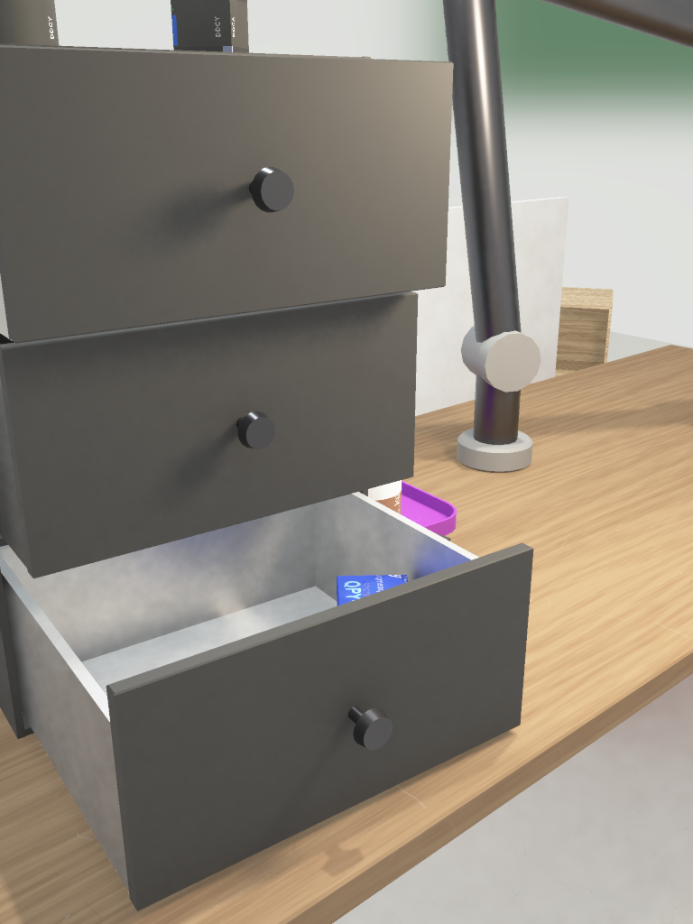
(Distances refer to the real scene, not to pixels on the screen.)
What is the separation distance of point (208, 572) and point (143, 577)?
0.07 metres

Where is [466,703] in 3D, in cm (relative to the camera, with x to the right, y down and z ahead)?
(9.1, 18.2, 69.6)

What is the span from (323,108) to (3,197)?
0.22m

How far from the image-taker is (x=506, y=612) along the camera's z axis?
69.2cm

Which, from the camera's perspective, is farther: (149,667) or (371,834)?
(149,667)

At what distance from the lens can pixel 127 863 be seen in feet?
1.86

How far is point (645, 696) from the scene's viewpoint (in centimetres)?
82.1

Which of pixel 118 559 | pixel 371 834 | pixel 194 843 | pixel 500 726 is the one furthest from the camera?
pixel 118 559

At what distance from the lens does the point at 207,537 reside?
0.87 meters

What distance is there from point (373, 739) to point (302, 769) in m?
0.05

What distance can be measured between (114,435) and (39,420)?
5.2 cm

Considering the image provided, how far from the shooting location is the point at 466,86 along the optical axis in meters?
1.12

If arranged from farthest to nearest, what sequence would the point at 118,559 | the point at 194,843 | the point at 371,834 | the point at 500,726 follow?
the point at 118,559 → the point at 500,726 → the point at 371,834 → the point at 194,843

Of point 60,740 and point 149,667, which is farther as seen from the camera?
point 149,667

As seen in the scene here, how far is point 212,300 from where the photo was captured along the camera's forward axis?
601 mm

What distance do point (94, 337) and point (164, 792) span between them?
28.9 cm

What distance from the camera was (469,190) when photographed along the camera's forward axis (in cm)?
117.5

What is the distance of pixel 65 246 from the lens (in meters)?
0.54

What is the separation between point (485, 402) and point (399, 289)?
61.6 cm

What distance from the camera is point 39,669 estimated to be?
67.4 cm

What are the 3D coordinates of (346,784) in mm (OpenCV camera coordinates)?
(0, 226, 646)

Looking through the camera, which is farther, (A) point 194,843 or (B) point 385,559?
(B) point 385,559

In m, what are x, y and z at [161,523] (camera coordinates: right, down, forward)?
(-0.134, 0.045, 0.667)
